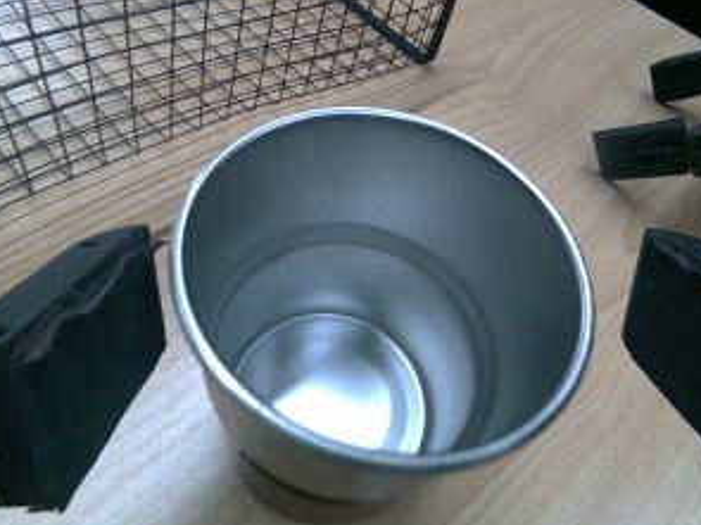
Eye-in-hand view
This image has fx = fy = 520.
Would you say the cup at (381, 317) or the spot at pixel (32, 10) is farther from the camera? spot at pixel (32, 10)
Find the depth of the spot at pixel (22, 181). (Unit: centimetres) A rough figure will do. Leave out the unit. 19
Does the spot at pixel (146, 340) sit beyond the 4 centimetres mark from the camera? yes
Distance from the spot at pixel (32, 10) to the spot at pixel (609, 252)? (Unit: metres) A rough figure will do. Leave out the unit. 0.29
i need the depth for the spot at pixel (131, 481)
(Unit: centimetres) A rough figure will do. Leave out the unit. 14
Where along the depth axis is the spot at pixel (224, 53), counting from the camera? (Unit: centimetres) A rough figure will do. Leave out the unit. 26
